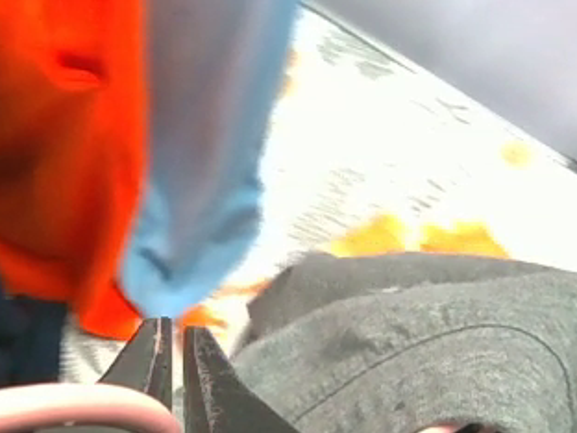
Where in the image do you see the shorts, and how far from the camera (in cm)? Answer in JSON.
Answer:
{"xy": [439, 356], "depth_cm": 21.1}

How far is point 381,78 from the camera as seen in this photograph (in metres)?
0.756

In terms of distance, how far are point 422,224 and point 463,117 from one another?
0.154 meters

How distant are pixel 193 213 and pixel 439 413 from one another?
0.353 metres

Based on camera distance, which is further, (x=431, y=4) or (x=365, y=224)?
(x=431, y=4)

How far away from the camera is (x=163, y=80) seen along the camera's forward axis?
1.557ft

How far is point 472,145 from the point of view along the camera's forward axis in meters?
0.736

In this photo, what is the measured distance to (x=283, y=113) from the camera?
0.704 meters

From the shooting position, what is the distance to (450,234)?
0.628 m

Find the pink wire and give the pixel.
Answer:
(69,408)

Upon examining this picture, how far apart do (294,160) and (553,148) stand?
276 mm

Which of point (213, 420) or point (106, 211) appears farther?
point (106, 211)

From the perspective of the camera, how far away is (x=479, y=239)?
2.070 feet

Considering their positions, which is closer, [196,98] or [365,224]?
[196,98]

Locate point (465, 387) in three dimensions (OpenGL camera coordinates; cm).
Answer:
(4.7, -4.6, -20.0)

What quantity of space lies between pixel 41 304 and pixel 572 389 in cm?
41.1

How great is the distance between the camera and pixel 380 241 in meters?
0.617

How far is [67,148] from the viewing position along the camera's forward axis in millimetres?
378

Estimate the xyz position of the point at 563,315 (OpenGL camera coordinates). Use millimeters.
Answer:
(83, -30, -233)
